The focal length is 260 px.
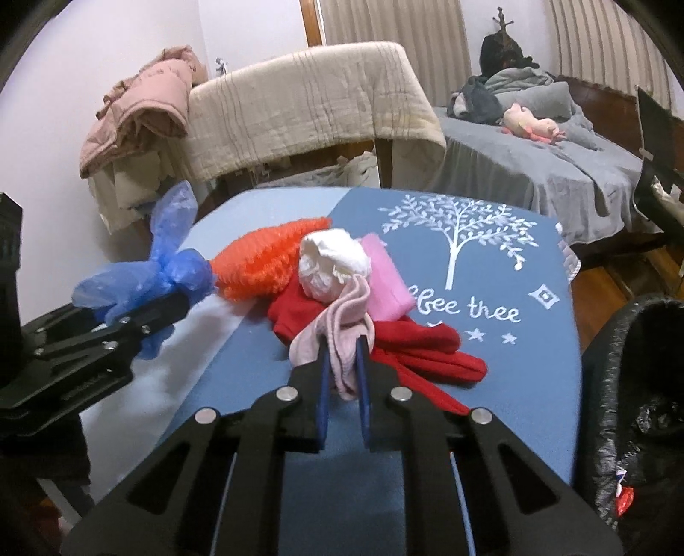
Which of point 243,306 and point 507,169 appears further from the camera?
point 507,169

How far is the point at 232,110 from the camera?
20.22 inches

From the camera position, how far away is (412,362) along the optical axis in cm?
15.4

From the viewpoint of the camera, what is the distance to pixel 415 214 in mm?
322

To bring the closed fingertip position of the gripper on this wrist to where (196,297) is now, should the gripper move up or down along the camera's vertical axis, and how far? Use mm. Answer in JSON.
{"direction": "up", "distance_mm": 26}

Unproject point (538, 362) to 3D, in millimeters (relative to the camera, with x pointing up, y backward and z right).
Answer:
(-61, -147, 144)

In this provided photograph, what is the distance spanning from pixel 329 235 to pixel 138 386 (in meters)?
0.23

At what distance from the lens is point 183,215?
148 millimetres

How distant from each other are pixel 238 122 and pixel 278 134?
11.1cm

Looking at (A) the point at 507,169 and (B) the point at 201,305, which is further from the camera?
(A) the point at 507,169

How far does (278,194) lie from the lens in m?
0.45

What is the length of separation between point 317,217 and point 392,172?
0.42m

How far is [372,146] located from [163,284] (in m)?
2.44

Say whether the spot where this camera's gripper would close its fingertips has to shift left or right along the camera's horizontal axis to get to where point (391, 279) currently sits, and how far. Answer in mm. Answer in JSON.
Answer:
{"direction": "right", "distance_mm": 34}

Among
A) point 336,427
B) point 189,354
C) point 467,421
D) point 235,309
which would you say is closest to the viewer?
point 467,421

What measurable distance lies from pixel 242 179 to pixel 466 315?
2.19m

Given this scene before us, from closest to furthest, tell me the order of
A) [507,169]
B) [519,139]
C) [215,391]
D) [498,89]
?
[215,391] → [507,169] → [519,139] → [498,89]

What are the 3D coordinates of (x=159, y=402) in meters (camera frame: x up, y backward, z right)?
(-0.106, -0.167, -0.160)

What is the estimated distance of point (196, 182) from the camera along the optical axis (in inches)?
24.70

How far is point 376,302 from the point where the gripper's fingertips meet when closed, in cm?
6.5

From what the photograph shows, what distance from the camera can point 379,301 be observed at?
18.6cm

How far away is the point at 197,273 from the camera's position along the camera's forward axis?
0.15 m

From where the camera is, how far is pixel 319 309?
0.19m

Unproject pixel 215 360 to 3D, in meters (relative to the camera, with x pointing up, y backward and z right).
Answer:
(-0.069, -0.199, -0.110)

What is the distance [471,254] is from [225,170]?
0.64m

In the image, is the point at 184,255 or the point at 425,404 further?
the point at 184,255

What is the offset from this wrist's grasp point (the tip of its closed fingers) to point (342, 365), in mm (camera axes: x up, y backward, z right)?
(-2, 13, -1)
